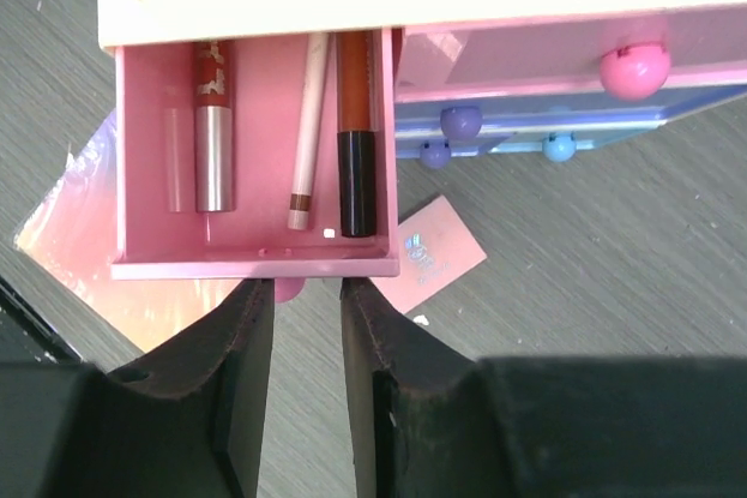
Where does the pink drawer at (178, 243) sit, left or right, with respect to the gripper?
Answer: The pink drawer at (178, 243) lies to the gripper's left.
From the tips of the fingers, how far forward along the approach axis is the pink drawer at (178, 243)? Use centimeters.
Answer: The approach depth from the fingertips to the pink drawer at (178, 243) is about 1.7 centimeters.
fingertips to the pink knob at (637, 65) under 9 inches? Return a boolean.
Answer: true
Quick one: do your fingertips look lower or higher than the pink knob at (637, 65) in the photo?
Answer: In the photo, the fingertips appear lower than the pink knob at (637, 65).
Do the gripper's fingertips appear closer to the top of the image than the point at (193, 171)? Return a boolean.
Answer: False.
